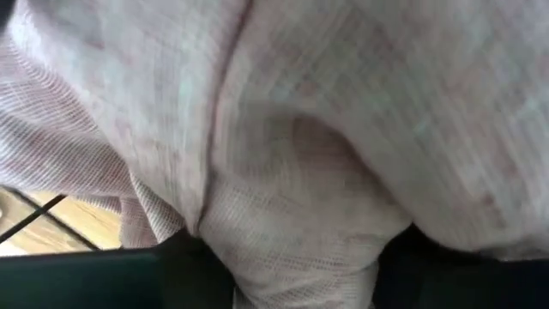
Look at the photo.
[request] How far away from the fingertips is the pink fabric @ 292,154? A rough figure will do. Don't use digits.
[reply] six centimetres
